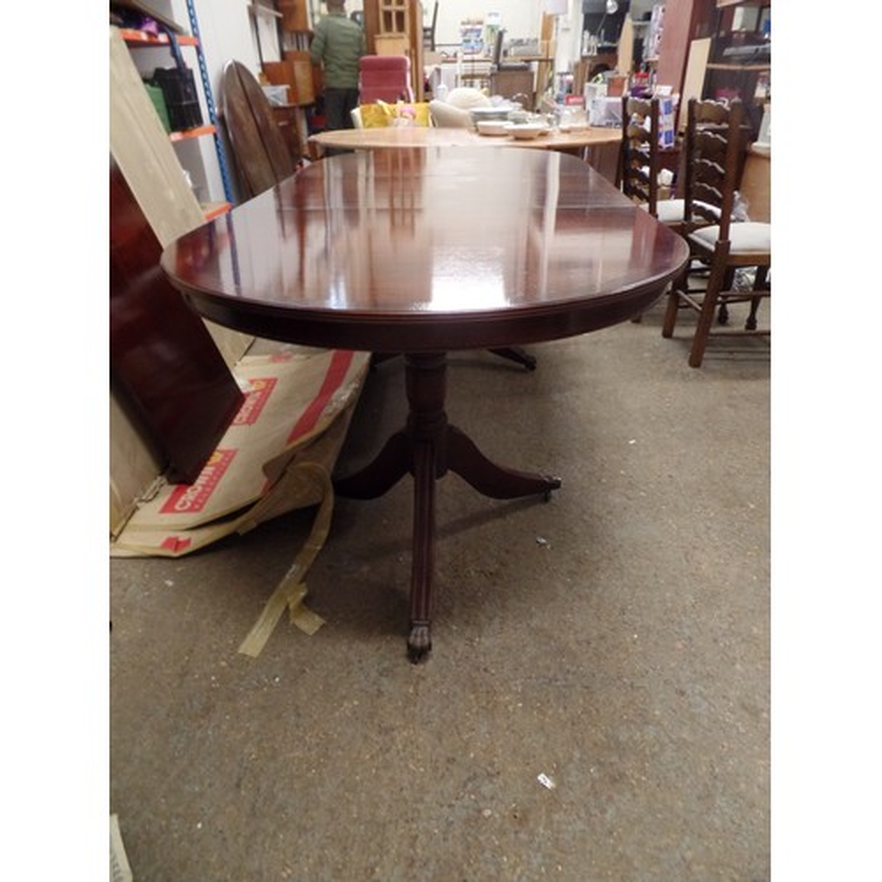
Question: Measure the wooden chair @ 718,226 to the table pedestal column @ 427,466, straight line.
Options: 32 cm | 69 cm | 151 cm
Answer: 151 cm

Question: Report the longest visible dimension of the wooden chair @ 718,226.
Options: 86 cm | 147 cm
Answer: 86 cm

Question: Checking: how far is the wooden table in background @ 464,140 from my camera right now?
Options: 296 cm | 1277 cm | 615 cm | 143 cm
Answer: 296 cm

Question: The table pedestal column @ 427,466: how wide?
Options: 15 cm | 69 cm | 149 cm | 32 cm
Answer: 69 cm

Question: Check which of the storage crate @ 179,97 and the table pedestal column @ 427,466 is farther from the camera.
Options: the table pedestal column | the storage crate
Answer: the storage crate

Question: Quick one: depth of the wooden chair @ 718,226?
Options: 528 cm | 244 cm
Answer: 244 cm

